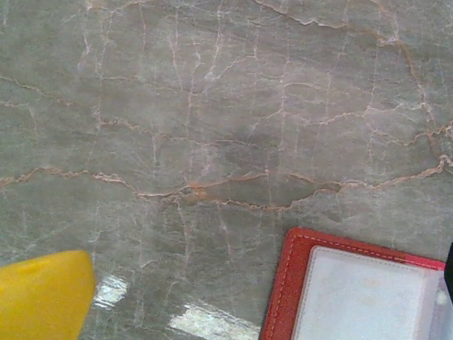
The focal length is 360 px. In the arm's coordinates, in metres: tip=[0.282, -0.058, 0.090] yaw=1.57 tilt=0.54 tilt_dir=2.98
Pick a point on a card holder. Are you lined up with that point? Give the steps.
Card holder: at (350, 299)
Where the gripper would land: (254, 211)
Offset right in the image ~ 0.046 m
Offset up in the image ~ -0.043 m
Image right, in the arm's axes = (cos(yaw), sin(yaw)) = (cos(1.57), sin(1.57)) = (0.001, 1.000)
Image up, in the arm's axes = (-sin(yaw), cos(yaw)) = (-1.000, 0.001)
Move = offset right * image right + offset up * image up = 0.046 * (0.001, 1.000) + (-0.043) * (-1.000, 0.001) = (0.043, 0.046) m
New position = tip + move = (0.282, -0.058) + (0.043, 0.046) = (0.325, -0.012) m
Length of the move = sqrt(0.043**2 + 0.046**2) = 0.063 m
Lined up (within 0.02 m)? 0.063 >= 0.02, so no
